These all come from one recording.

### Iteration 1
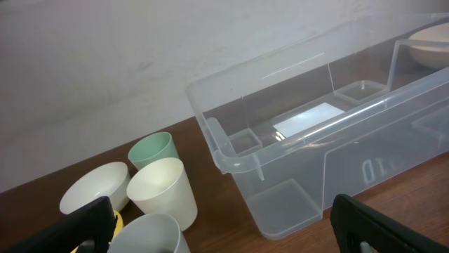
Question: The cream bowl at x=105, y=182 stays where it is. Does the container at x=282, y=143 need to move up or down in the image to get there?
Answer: down

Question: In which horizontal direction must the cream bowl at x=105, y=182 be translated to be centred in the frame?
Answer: right

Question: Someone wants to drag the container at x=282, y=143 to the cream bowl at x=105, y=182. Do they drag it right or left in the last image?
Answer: left


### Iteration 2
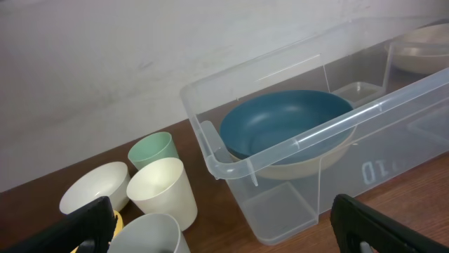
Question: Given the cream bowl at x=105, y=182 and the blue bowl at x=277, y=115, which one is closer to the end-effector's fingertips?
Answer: blue bowl

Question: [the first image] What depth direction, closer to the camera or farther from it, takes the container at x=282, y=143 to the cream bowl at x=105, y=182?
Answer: farther

